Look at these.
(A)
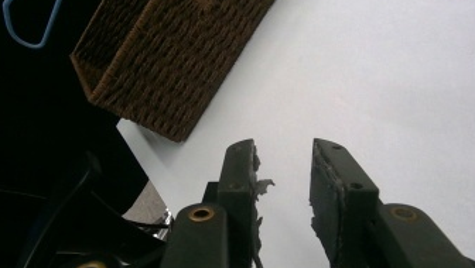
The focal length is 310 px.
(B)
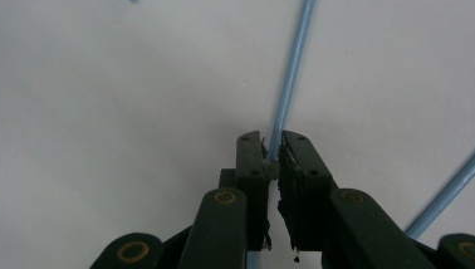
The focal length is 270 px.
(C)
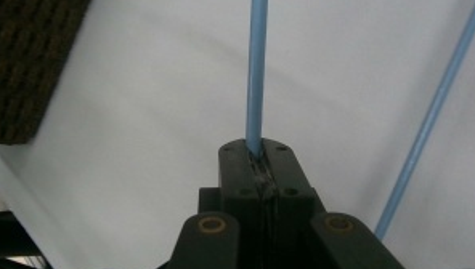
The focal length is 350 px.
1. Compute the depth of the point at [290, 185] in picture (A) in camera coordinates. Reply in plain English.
The point at [290, 185] in picture (A) sits 10.2 inches from the camera.
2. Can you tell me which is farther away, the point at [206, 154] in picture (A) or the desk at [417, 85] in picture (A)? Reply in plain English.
Between the point at [206, 154] in picture (A) and the desk at [417, 85] in picture (A), the greater distance from the camera belongs to the point at [206, 154] in picture (A).
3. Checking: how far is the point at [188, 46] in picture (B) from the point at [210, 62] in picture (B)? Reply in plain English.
The distance separating the point at [188, 46] in picture (B) and the point at [210, 62] in picture (B) is roughly 0.5 inches.
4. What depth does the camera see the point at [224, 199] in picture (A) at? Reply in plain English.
Judging by eye, the point at [224, 199] in picture (A) is 3.0 inches from the camera.
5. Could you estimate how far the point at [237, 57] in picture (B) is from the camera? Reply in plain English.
The distance between the lens and the point at [237, 57] in picture (B) is 4.7 inches.
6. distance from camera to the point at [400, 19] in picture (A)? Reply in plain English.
The point at [400, 19] in picture (A) lies at roughly 9.7 inches from the camera.
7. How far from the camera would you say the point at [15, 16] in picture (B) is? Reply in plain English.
The depth of the point at [15, 16] in picture (B) is 5.1 inches.
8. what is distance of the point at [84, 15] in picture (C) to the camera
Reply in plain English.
The point at [84, 15] in picture (C) lies at roughly 10.9 inches from the camera.
